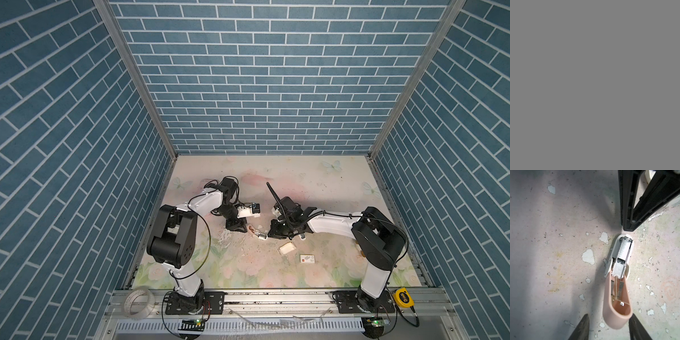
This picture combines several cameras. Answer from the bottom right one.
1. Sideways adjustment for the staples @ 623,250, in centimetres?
Right 2.2 cm
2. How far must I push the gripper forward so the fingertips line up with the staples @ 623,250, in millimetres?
61 mm
